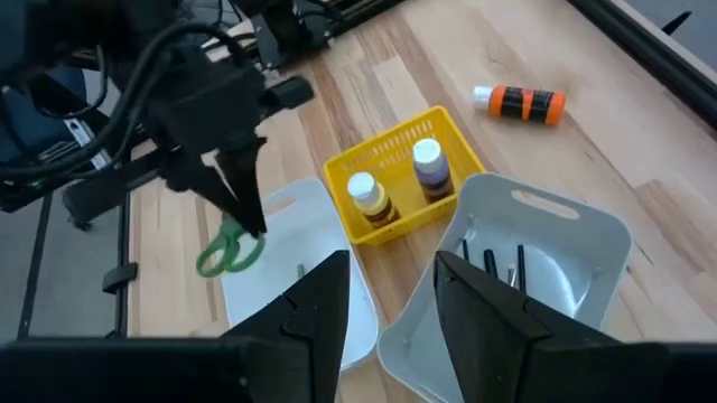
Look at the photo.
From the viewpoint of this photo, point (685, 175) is 13.9 inches away.
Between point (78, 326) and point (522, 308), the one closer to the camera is point (522, 308).
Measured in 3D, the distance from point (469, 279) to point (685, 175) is 15.8 inches.
